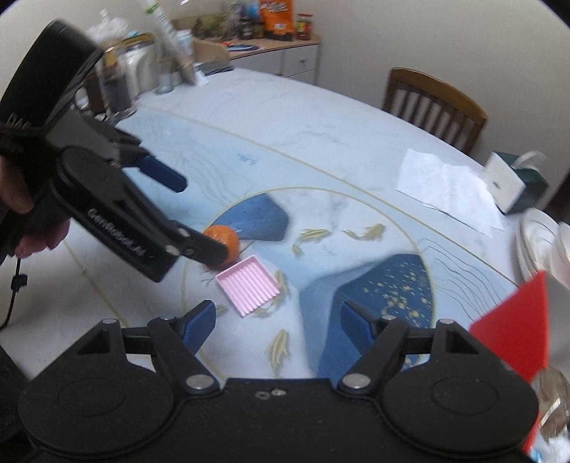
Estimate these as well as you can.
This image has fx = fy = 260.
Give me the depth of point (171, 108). About 463 mm.
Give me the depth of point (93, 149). About 130 mm.
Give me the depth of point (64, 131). About 114 mm.
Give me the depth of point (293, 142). About 388 mm.
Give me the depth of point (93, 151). About 127 mm.
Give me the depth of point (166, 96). About 509 mm.
